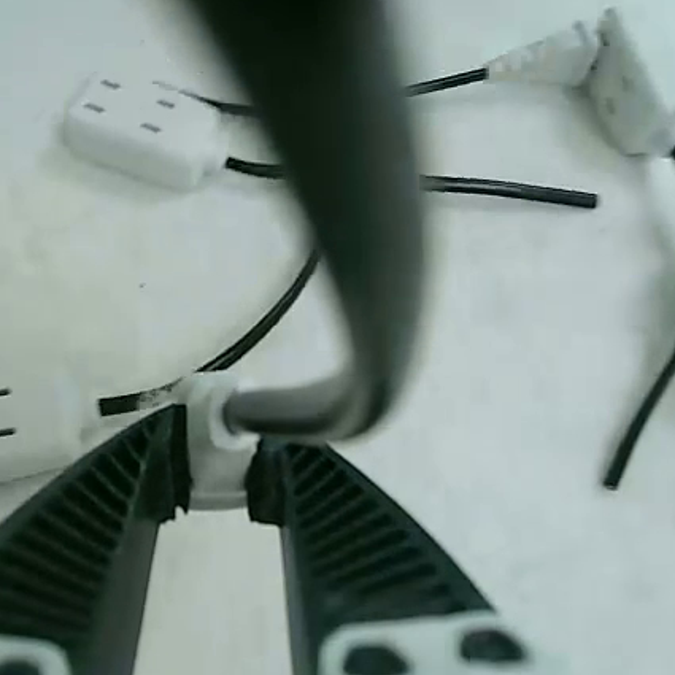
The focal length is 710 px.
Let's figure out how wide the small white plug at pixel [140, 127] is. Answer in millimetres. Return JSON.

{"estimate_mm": 33}

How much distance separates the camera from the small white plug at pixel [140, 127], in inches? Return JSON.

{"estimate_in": 9.5}

